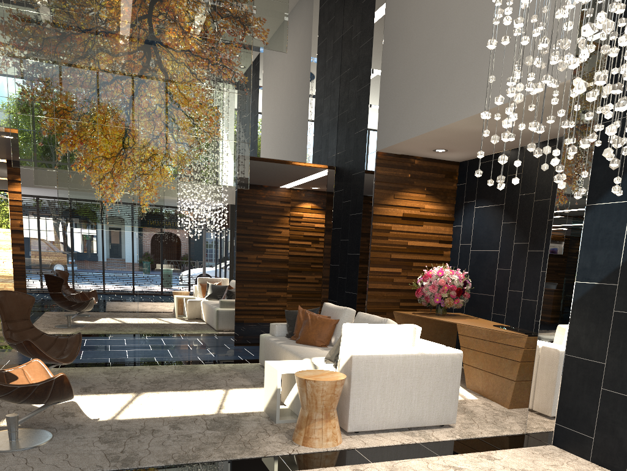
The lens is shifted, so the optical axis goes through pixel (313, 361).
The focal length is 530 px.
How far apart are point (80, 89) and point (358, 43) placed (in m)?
3.77

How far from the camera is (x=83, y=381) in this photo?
5.53 meters

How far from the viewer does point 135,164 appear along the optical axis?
20.8 ft

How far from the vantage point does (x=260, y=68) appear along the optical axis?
7502 millimetres

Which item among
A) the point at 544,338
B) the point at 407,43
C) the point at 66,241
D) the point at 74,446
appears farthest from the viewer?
the point at 66,241

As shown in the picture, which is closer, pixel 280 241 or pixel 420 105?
pixel 420 105

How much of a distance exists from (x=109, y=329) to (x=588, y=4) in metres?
6.45

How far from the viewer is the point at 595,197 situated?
3.81m

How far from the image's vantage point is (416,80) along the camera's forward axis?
599cm

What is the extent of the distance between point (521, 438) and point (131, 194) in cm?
516

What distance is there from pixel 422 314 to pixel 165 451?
13.7 ft

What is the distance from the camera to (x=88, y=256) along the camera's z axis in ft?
23.6

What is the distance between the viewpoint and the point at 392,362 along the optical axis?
420cm

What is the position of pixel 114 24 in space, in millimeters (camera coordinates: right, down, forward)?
(-2262, -3827, 5992)

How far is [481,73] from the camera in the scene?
4937mm

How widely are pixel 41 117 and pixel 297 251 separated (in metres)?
5.99

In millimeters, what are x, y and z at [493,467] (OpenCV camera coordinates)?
(1260, 731, 3701)

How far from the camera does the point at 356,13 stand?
7382 mm

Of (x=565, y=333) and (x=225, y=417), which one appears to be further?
(x=225, y=417)

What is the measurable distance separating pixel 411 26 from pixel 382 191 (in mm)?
1873

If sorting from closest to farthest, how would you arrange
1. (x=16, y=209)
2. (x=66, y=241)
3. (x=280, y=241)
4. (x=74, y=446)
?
(x=74, y=446) → (x=66, y=241) → (x=16, y=209) → (x=280, y=241)

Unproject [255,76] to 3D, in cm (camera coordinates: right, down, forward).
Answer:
(-83, -405, 750)
